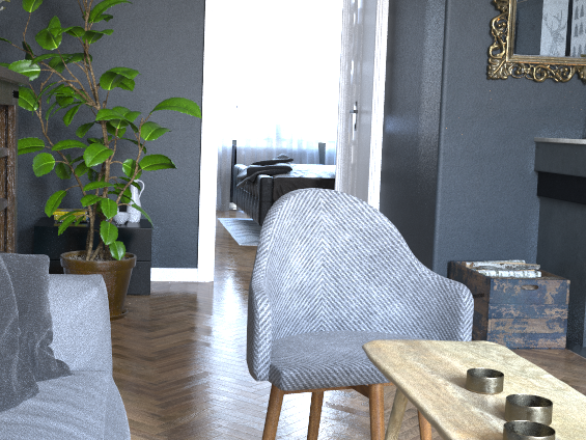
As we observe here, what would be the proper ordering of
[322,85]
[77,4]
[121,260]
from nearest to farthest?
[121,260], [77,4], [322,85]

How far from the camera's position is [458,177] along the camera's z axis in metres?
4.77

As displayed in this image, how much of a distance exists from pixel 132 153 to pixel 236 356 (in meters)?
2.08

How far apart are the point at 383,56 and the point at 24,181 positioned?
2339 mm

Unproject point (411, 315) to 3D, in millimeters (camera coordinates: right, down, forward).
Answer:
(337, 274, 2654)

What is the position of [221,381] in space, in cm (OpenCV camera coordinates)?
(-28, 62, 354)

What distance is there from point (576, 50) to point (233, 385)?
8.49 feet

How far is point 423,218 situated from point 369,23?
1892 mm

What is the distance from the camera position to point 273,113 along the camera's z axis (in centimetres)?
1024

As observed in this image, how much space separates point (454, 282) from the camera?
2575 mm

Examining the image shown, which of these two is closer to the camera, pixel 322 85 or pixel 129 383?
pixel 129 383

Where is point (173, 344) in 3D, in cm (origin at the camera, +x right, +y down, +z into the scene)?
(-53, 55, 410)

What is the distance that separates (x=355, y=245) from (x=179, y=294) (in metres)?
2.74

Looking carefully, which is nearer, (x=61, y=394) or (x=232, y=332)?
(x=61, y=394)

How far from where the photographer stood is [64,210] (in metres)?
5.31

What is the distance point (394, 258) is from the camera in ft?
8.75

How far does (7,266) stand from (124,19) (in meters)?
3.70

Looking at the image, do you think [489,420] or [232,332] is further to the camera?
[232,332]

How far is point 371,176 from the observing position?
5.84 metres

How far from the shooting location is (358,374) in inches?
90.8

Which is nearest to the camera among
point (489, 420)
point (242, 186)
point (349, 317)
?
point (489, 420)

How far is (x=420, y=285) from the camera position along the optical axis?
2.63 metres

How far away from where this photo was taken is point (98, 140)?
15.3 ft
